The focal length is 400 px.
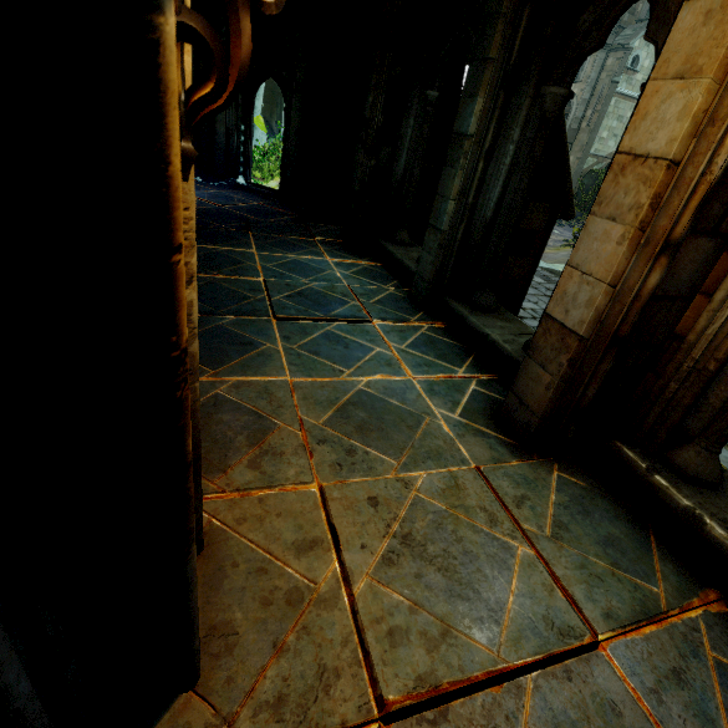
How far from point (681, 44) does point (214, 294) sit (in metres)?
4.04

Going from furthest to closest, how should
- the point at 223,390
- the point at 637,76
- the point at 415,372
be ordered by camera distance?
1. the point at 637,76
2. the point at 415,372
3. the point at 223,390

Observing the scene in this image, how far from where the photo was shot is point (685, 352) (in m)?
2.40

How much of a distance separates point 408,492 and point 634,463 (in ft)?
5.00

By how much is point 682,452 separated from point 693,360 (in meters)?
0.61

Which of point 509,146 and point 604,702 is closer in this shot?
point 604,702

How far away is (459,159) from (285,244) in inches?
128

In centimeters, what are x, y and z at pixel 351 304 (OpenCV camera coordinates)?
(-15, -71, 474)

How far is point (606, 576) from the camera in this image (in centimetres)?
213

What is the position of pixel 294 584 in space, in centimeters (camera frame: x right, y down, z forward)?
(-32, 100, 181)

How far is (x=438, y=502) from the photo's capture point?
2356 millimetres

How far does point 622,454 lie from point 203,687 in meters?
2.68

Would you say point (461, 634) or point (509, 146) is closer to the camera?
point (461, 634)

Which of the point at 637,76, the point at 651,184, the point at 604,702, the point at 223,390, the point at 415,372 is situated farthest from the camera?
the point at 637,76

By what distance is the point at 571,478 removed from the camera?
2762 millimetres

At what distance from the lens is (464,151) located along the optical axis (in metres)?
4.11

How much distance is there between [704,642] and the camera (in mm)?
1922

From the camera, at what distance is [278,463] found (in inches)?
94.1

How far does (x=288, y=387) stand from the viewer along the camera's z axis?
121 inches

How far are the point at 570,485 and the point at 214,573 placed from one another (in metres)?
2.26

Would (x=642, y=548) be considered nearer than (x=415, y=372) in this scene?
Yes

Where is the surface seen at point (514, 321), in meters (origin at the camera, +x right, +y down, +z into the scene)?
(1.68, -0.47, 4.44)

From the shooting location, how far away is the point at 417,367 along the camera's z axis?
147 inches
